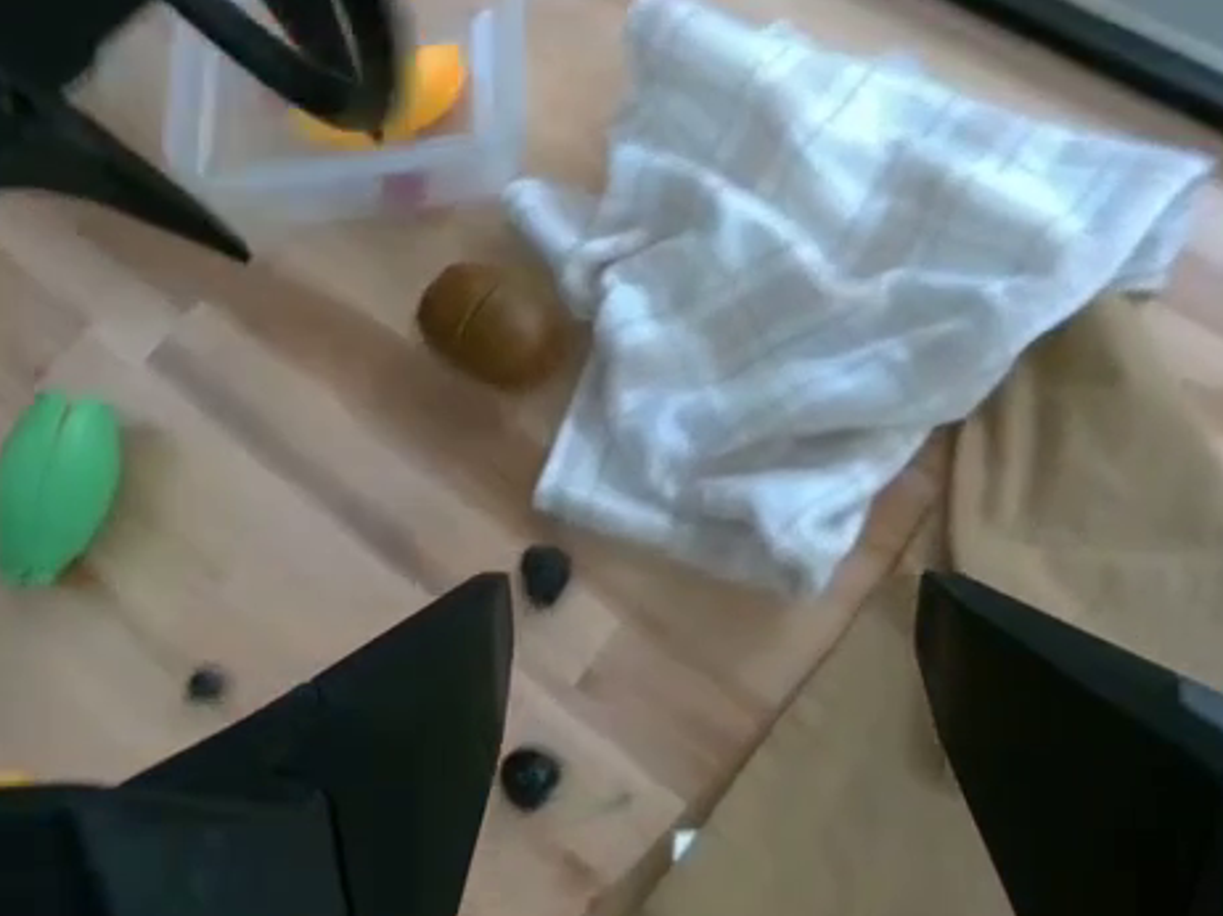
(1) Determine if the white checked cloth at <848, 229> sits right or left of the brown kiwi-like ball in the picture.
Solution: Right
(2) Hey, quick question: would the brown kiwi-like ball be narrow enough for the gripper if the fingers open to 1.1 inches? Write 1 for yes and 0 for no.
Solution: 0
